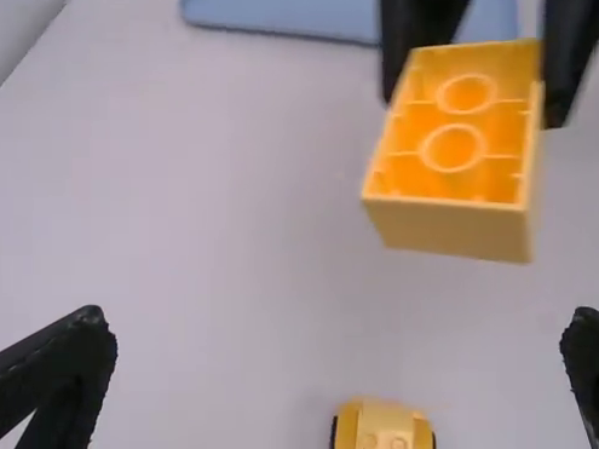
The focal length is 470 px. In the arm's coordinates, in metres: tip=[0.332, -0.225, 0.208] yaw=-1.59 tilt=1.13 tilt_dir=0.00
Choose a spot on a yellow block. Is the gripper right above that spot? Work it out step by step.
Yellow block: at (450, 177)
Going straight down, the gripper lands: below the image
Offset right in the image ~ 0.025 m
Offset up in the image ~ 0.023 m
Image right, in the arm's axes = (cos(yaw), sin(yaw)) = (cos(-1.59), sin(-1.59)) = (-0.019, -1.000)
Image up, in the arm's axes = (-sin(yaw), cos(yaw)) = (1.000, -0.019)
Move = offset right * image right + offset up * image up = 0.025 * (-0.019, -1.000) + 0.023 * (1.000, -0.019) = (0.023, -0.025) m
Goal = tip + move = (0.332, -0.225) + (0.023, -0.025) = (0.355, -0.250) m
Distance to move = sqrt(0.023**2 + (-0.025)**2) = 0.034 m
Lined up (within 0.02 m)? 0.034 >= 0.02, so no
